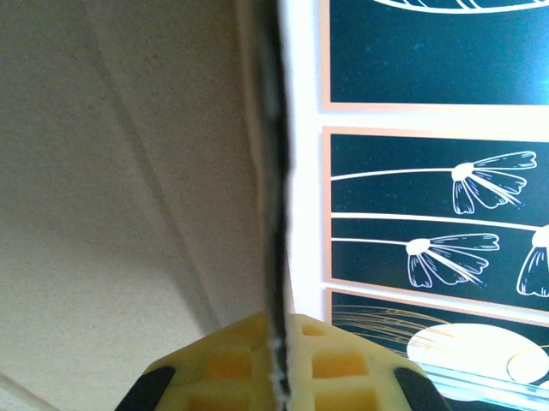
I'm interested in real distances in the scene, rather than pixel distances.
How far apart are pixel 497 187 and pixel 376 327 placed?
0.405m

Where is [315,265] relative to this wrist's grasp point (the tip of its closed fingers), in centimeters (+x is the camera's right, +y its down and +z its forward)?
(7.6, 7.3, 53.0)

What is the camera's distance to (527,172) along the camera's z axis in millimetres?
400

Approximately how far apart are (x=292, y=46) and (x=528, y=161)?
304mm

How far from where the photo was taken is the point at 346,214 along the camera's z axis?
1.713 feet

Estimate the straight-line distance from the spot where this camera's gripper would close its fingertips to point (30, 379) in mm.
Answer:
181

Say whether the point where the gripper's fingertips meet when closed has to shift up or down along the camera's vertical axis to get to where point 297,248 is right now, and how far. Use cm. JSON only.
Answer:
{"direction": "down", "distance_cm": 3.9}

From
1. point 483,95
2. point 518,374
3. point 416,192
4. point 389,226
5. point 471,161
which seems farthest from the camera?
point 518,374

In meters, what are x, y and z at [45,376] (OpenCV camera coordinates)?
(-0.135, 0.101, 0.200)

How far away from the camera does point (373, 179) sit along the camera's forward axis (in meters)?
0.465

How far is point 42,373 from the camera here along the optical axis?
0.648 ft

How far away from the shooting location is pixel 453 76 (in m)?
0.353

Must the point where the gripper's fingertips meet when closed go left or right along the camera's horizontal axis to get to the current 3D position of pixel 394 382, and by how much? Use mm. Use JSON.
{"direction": "right", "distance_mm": 21}

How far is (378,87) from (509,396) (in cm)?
72.0

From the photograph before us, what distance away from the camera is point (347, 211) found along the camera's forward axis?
1.696 feet

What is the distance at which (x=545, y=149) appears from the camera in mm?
376

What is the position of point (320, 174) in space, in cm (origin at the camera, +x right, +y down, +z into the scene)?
(6.7, -4.7, 48.2)

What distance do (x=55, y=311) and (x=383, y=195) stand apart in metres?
0.408

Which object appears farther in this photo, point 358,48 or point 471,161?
point 471,161

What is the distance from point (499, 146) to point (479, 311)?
1.100ft

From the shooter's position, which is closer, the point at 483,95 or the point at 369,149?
the point at 483,95

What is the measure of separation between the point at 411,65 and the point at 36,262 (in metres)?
0.373

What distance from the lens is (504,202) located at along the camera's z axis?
434 millimetres

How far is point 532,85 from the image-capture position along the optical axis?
1.111 ft

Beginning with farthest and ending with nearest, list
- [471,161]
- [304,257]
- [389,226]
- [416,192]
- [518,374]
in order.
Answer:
[518,374], [304,257], [389,226], [416,192], [471,161]

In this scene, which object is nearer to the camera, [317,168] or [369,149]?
[369,149]

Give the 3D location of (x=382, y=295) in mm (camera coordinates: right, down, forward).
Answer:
(204, 166, 633)
